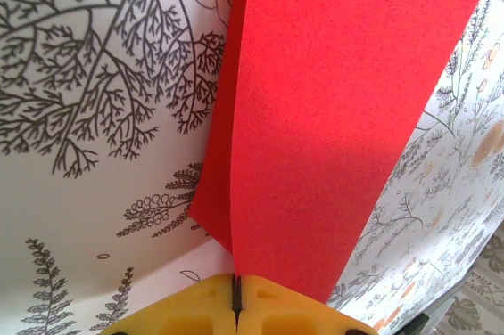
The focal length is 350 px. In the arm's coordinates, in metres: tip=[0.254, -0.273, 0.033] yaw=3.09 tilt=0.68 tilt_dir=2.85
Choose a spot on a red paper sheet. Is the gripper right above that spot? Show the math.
Red paper sheet: pixel (346, 37)
Spot straight below the gripper: (197, 250)
Error right in the image: about 0.049 m
Error up in the image: about 0.057 m
Image right, in the arm's axes = (cos(yaw), sin(yaw)) = (cos(3.09), sin(3.09)) = (-0.999, 0.052)
Image up, in the arm's axes = (-sin(yaw), cos(yaw)) = (-0.052, -0.999)
Move = error right * image right + error up * image up = 0.049 * (-0.999, 0.052) + 0.057 * (-0.052, -0.999) = (-0.052, -0.054) m
Target = tip + move = (0.254, -0.273) + (-0.052, -0.054) = (0.202, -0.327) m
Length of the move = sqrt((-0.052)^2 + (-0.054)^2) = 0.075 m
Lined up (within 0.02 m)? 0.075 >= 0.02, so no
